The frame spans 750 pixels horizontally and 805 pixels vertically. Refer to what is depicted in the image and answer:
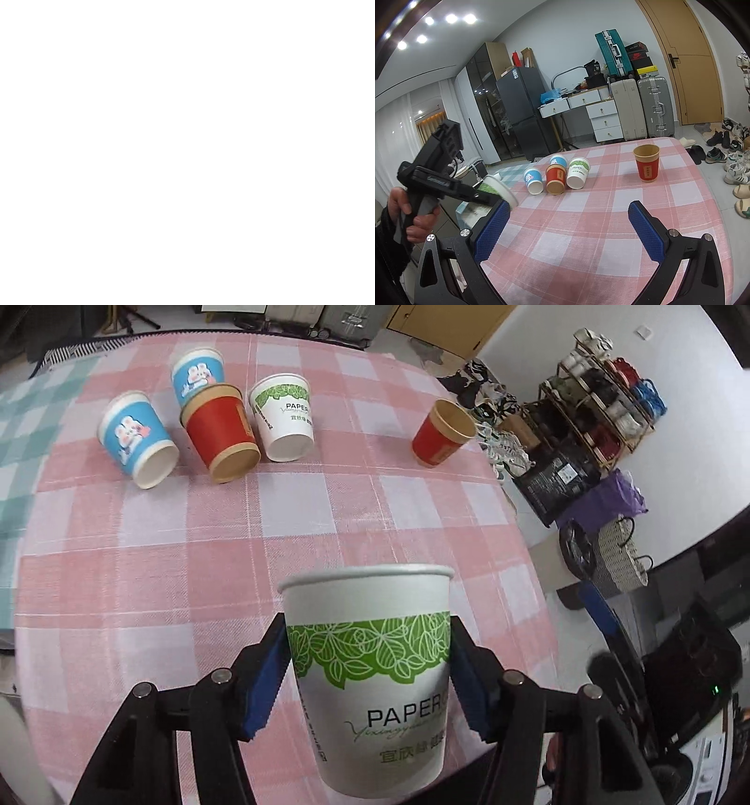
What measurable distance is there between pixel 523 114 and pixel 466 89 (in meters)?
1.799

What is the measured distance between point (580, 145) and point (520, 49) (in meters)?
2.158

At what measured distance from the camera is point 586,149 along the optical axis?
2.376 ft

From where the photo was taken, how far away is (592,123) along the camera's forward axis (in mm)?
1748

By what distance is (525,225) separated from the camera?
1.180 ft

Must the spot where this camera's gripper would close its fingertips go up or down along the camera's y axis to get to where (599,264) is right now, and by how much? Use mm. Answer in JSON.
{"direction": "down", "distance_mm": 144}

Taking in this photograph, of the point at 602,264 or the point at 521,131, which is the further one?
the point at 521,131

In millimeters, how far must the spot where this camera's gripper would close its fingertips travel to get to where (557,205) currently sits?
288

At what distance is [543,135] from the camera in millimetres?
2094

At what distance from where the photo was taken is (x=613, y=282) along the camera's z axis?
0.163 meters

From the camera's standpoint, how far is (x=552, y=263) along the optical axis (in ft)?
0.765

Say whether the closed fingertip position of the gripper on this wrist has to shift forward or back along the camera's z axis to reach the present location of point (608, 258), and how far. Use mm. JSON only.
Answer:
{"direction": "forward", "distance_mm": 81}

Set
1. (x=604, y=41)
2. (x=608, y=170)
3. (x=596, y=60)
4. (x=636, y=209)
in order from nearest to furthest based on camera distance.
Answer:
(x=636, y=209), (x=608, y=170), (x=604, y=41), (x=596, y=60)

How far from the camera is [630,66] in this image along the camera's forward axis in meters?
1.266

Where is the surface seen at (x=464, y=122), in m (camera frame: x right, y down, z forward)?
(-2.501, -0.966, 2.694)

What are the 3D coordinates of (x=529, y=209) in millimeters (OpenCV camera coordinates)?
(-123, 147, 422)

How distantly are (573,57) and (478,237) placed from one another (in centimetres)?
237.7

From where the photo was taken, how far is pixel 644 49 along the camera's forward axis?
115.0 centimetres

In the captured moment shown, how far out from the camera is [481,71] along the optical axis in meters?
2.000

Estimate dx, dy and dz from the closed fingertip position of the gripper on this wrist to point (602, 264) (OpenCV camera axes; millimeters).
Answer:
(58, 143, 74)

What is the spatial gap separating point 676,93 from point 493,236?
2421 millimetres

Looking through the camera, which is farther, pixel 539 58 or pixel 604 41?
pixel 539 58

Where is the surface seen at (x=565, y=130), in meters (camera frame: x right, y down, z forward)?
(-0.070, -0.551, 2.423)

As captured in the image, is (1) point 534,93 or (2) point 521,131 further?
(2) point 521,131

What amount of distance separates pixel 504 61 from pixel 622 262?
3.073m

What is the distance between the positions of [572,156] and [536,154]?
1698 mm

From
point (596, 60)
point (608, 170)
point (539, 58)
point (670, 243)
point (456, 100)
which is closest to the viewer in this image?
point (670, 243)
